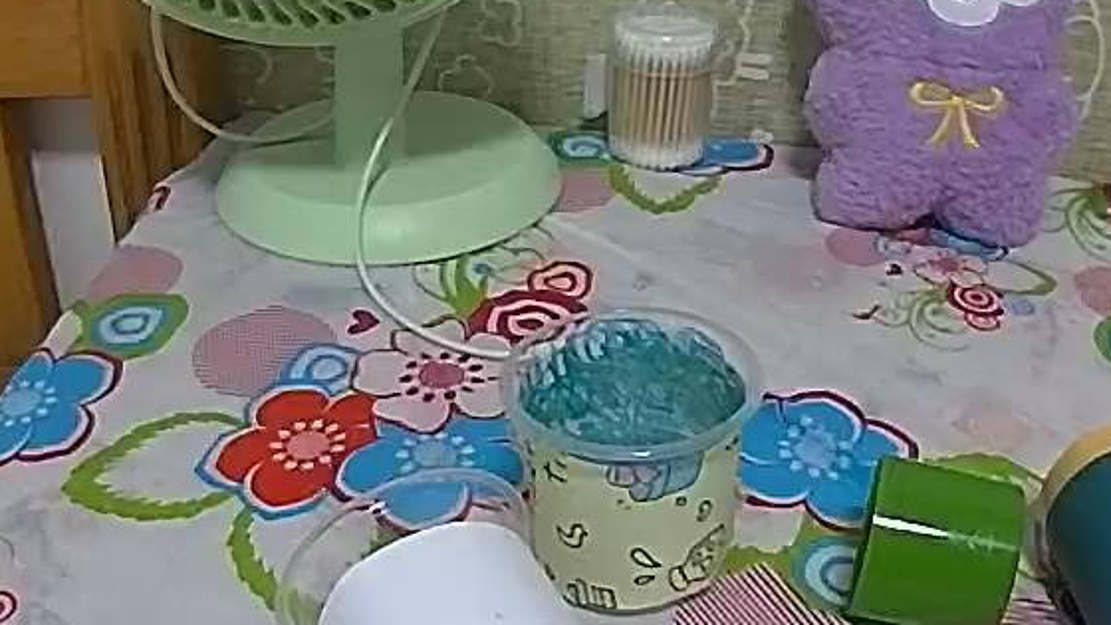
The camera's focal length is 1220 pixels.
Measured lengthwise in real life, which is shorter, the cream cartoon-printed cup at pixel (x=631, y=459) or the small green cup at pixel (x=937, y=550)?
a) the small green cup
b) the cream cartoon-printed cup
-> a) the small green cup
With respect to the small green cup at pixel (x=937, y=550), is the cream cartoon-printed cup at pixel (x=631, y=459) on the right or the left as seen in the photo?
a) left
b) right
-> a) left
